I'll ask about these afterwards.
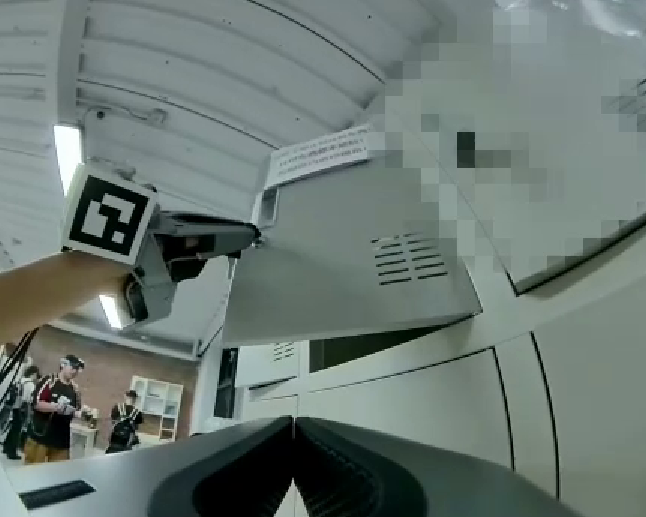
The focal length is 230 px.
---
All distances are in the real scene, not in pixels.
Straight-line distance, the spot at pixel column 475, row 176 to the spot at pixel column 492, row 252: 8.4 centimeters.
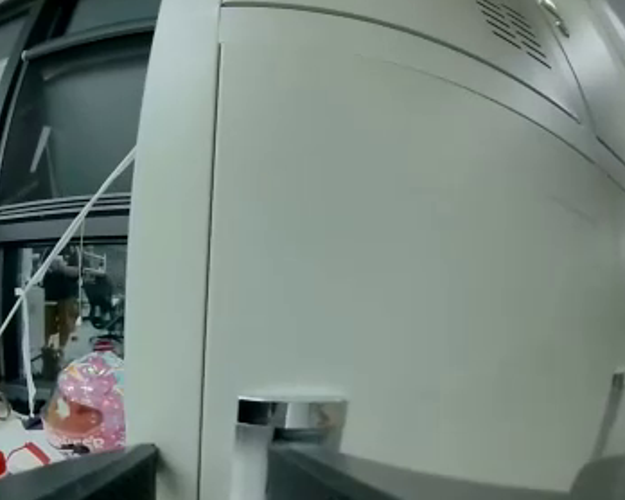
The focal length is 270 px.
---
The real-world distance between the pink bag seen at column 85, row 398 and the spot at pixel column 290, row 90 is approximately 69.5 centimeters.
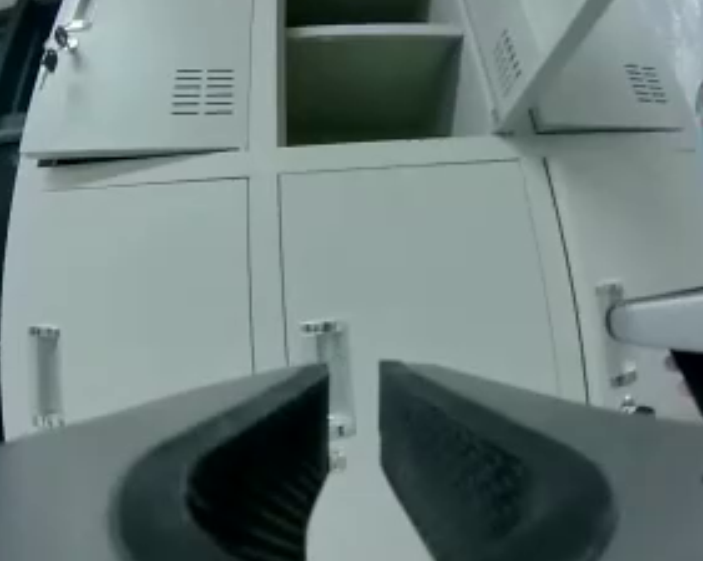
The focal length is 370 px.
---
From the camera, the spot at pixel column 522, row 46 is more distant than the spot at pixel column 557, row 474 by 21.9 centimeters.
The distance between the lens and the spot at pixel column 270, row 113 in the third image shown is 36.2 centimeters.
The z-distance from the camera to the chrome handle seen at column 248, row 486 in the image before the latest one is 8.0 centimeters.
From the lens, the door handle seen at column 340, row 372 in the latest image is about 34.8 centimeters away.
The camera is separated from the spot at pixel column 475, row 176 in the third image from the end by 21.2 centimeters.
